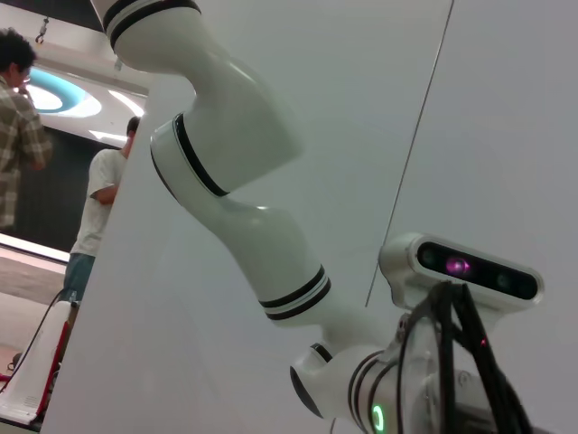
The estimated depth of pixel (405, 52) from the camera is 81 centimeters.
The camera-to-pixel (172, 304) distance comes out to 79 centimeters.
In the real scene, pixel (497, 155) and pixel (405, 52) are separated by 20 centimeters, point to point.
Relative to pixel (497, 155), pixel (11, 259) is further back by 354 centimeters.
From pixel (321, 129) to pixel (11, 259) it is 421 centimeters.
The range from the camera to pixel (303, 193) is 79 centimeters.
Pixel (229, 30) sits 83 centimeters from the camera.
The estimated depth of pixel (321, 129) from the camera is 80 centimeters.
